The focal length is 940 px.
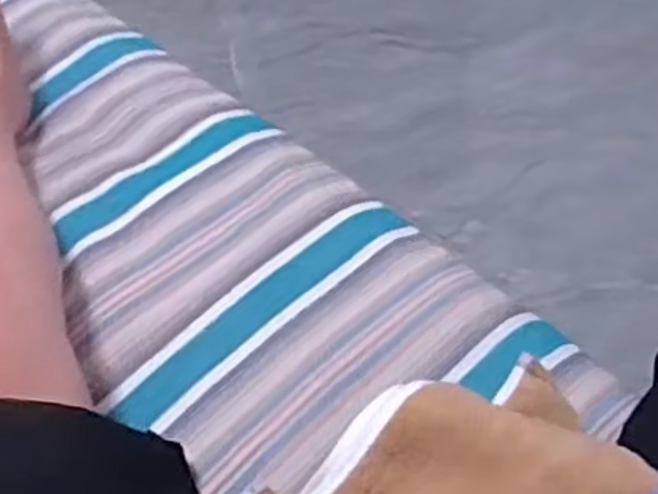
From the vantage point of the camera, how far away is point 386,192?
1515 mm

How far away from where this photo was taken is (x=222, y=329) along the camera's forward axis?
0.696 metres

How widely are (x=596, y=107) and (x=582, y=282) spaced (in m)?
0.431

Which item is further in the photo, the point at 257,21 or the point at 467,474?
the point at 257,21

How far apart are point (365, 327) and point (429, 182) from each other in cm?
86.6

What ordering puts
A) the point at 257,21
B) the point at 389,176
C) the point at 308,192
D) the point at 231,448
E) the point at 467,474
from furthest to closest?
the point at 257,21 > the point at 389,176 > the point at 308,192 > the point at 231,448 > the point at 467,474

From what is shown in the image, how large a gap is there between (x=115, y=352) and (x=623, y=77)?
122.6 cm

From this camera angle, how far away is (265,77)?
65.45 inches

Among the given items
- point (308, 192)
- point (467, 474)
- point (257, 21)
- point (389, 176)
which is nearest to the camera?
point (467, 474)

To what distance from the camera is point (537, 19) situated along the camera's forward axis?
1777mm

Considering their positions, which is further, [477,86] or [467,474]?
[477,86]

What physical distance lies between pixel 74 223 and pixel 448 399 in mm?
439

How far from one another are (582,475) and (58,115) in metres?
0.621

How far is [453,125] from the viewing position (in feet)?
5.255

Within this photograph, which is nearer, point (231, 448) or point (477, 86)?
point (231, 448)

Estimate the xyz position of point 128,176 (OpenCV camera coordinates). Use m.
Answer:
(-0.159, -0.058, 0.808)

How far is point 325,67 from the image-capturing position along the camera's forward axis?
5.564ft

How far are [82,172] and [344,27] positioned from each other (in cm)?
104.9

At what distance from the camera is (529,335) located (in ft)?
2.193

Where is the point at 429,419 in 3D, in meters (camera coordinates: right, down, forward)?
(0.046, 0.076, 0.414)

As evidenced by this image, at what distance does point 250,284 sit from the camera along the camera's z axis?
2.369 ft

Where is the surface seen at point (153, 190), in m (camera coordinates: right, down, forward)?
(-0.136, -0.045, 0.789)

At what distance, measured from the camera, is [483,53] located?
1.722m
